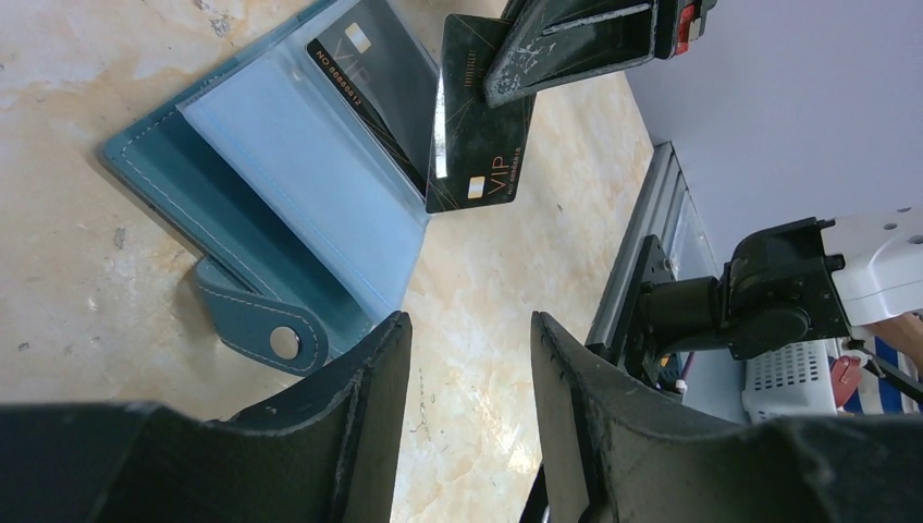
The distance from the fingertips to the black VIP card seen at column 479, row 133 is 4 in.
